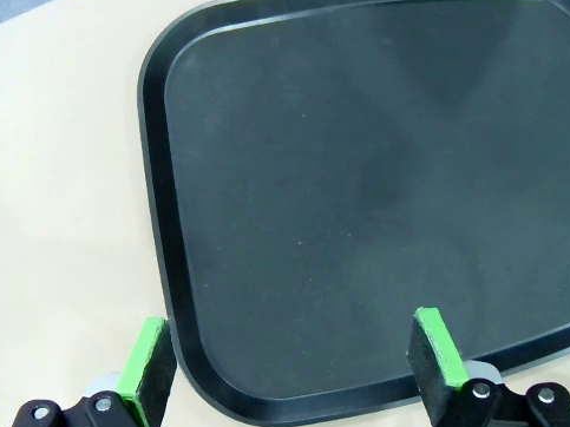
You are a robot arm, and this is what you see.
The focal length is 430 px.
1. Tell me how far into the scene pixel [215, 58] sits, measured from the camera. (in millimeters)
Somewhere near 261 mm.
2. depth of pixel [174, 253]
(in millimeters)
Looks like 245 mm.
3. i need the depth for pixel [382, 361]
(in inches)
Somewhere near 9.5 in.
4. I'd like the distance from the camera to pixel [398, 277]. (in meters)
Looks like 0.245 m.
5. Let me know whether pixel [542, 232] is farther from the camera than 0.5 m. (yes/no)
no
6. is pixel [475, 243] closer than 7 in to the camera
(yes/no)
no
